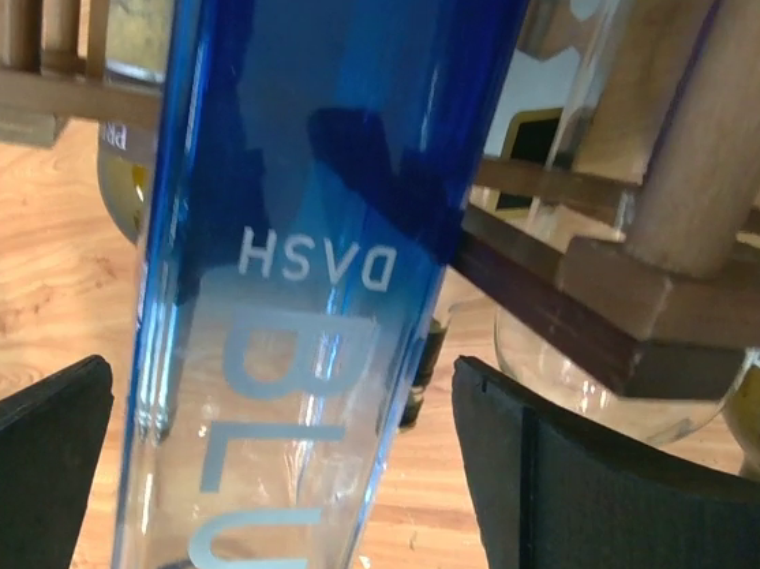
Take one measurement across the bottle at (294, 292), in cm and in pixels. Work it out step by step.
Actual size ≈ 5.6 cm
Edges: (143, 272), (431, 311)
Size in pixels = √((431 − 143)² + (311 − 272)²) = 291 px
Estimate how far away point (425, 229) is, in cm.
11.0
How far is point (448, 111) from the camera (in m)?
0.10
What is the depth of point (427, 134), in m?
0.10
